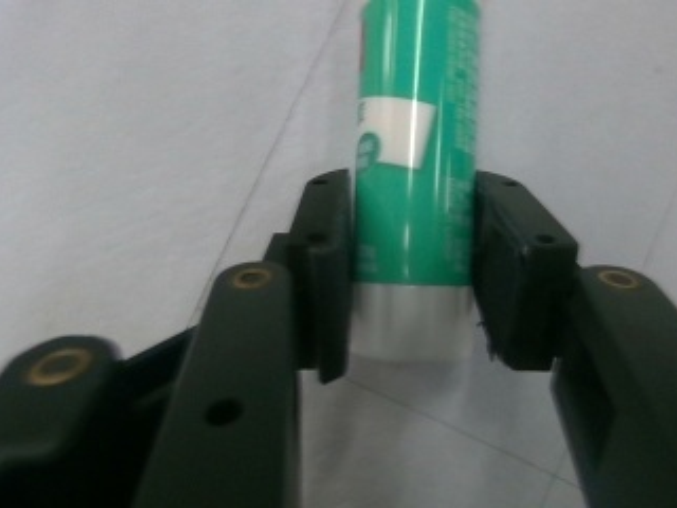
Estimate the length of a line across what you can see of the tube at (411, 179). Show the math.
Real span ≈ 2.3 cm
Endpoints: (357, 179), (473, 181)
Span in pixels = √((473 − 357)² + (181 − 179)²) = 116 px
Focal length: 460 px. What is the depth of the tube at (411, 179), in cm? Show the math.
Distance = focal length × real span ÷ span in pixels = 460 × 2.3 ÷ 116 = 9.1 cm
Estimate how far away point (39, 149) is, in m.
0.109
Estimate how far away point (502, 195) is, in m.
0.088
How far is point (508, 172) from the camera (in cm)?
10.9
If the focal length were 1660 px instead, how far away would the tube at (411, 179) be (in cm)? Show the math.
Distance = focal length × real span ÷ span in pixels = 1660 × 2.3 ÷ 116 = 32.9 cm
